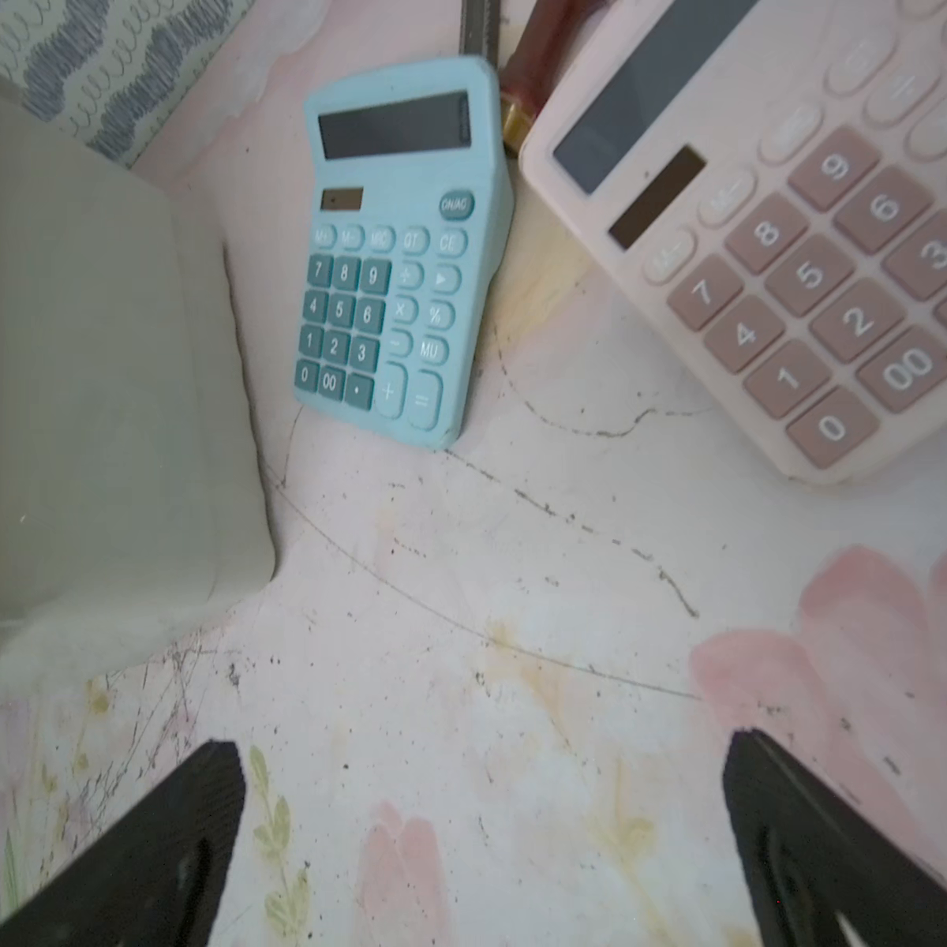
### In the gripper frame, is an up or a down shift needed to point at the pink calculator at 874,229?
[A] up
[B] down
A

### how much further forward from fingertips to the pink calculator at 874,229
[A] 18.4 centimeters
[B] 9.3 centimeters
B

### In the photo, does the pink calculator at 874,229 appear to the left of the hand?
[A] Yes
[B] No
B

